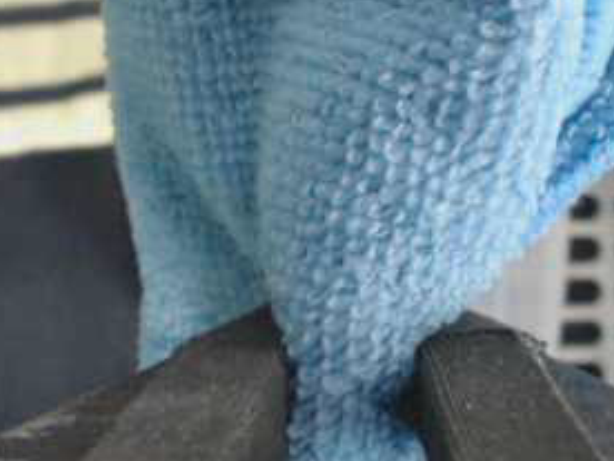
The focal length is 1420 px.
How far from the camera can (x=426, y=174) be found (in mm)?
126

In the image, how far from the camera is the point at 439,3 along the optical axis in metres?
0.123

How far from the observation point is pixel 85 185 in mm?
343

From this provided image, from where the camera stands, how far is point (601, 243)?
18.24 inches

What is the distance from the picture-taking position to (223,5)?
14.1cm

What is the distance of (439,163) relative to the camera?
4.93 inches

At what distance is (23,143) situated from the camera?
32.1cm

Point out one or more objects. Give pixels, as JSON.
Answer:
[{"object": "blue cloth", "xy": [368, 70]}]

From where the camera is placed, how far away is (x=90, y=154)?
0.336 m
